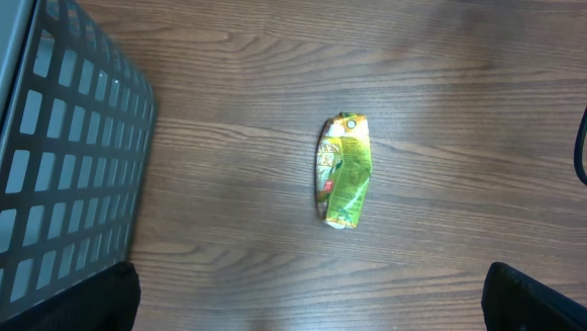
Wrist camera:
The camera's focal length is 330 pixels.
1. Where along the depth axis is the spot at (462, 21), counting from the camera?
17.4 inches
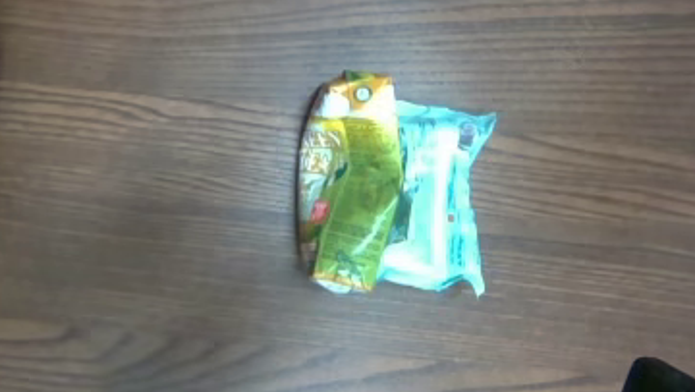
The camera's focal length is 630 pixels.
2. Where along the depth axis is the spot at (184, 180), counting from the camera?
16.7 inches
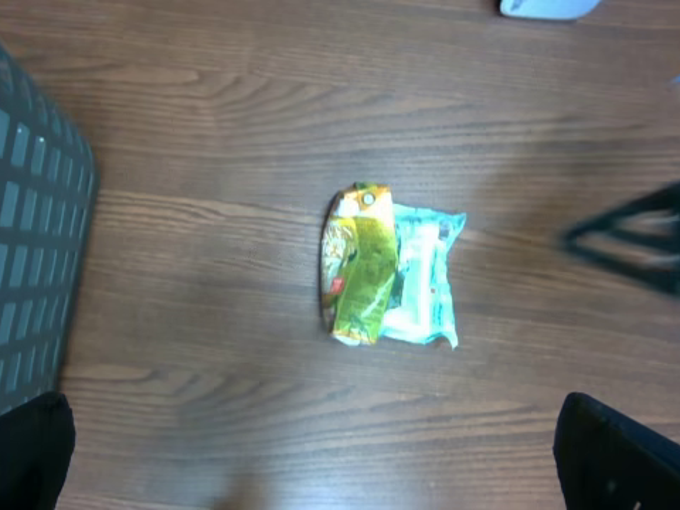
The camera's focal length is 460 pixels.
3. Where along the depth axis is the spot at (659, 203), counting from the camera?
10.4 inches
